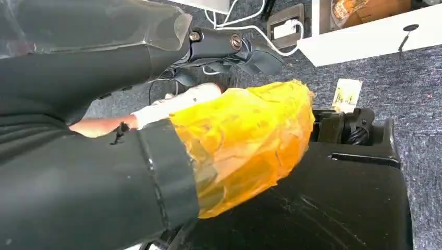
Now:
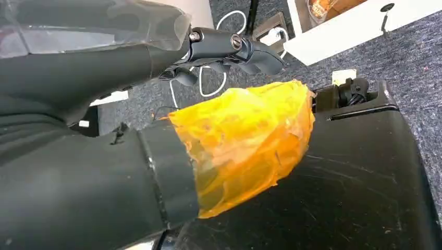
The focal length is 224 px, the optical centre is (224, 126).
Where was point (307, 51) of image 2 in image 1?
[319, 52]
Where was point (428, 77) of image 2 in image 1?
[429, 106]
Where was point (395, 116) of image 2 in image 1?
[397, 176]
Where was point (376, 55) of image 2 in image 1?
[385, 72]
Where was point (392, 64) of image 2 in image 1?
[398, 84]
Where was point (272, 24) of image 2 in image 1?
[290, 15]
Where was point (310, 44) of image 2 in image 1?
[324, 47]
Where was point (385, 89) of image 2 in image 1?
[391, 135]
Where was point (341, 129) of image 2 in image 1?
[341, 175]
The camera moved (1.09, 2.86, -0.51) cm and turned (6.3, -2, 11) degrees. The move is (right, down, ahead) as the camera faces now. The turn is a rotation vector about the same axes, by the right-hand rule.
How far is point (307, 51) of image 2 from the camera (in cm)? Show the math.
In image 1: (319, 52)
Lens distortion: small
Without the rotation = (319, 52) rotated by (-6.3, 2, -11) degrees = (312, 61)
Parallax in y = 61 − 51 = 10 px
Pixels from centre = 61 − 126 = -65 px
Depth = (focal length × move down − pixels from centre × move ahead) / parallax = (224 × 2.86 − (-65) × (-0.51)) / 10 = (640.64 − 33.15) / 10 = 607.49 / 10 = 60.7 cm
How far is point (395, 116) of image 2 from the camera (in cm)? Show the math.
In image 1: (397, 176)
Lens distortion: small
Without the rotation = (397, 176) rotated by (-6.3, 2, -11) degrees = (423, 167)
Parallax in y = 167 − 116 = 51 px
Pixels from centre = 167 − 126 = 41 px
Depth = (focal length × move down − pixels from centre × move ahead) / parallax = (224 × 2.86 − 41 × (-0.51)) / 51 = (640.64 − (-20.91)) / 51 = 661.55 / 51 = 13.0 cm
